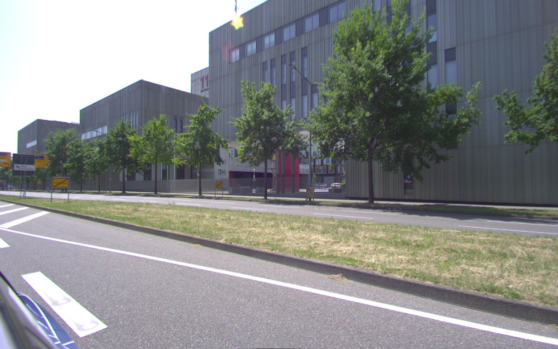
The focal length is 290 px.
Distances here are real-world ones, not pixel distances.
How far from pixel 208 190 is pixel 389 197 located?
84.8 feet

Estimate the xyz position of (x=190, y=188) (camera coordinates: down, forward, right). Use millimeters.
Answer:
(2314, 45327, -13123)

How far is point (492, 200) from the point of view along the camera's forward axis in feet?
68.6

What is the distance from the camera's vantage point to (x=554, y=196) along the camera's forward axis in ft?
61.9

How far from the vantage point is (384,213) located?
14882 millimetres

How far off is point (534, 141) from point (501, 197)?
5.75 meters

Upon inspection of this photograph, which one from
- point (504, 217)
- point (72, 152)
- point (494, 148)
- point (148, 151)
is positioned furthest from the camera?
point (72, 152)

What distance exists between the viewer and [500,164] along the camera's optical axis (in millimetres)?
20690

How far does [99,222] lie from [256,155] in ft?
52.6

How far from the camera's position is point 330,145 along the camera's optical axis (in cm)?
2136

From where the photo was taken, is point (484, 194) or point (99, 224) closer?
point (99, 224)

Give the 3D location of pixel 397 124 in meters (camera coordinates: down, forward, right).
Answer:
(-2.66, 16.17, 6.84)

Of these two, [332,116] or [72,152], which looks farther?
[72,152]

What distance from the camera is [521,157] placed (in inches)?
787

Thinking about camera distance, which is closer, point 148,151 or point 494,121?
point 494,121

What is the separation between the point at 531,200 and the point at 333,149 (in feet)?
44.6

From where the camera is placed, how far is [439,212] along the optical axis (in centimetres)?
1585

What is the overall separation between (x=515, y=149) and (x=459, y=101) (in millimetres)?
5800

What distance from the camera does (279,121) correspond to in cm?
2657

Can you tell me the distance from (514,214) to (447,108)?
38.0 feet

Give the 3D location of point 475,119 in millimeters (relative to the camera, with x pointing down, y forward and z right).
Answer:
(-2755, 15310, 10583)

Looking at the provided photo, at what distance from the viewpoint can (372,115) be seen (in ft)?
53.8

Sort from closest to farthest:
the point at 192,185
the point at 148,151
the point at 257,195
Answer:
the point at 257,195 → the point at 148,151 → the point at 192,185
